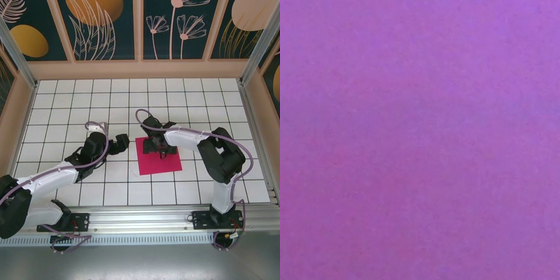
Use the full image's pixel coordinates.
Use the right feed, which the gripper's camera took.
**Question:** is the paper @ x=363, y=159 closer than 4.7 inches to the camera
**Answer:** Yes.

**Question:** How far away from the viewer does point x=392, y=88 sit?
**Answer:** Estimated at 3 inches.

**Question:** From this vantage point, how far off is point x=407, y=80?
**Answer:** That's 3 inches.

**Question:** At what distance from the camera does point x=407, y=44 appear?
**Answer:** Somewhere near 3 inches.

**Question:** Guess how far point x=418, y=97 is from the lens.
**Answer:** Somewhere near 3 inches.

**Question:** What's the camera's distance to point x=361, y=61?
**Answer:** The camera is 3 inches from point x=361, y=61.

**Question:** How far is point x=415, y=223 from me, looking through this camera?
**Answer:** Somewhere near 4 inches.

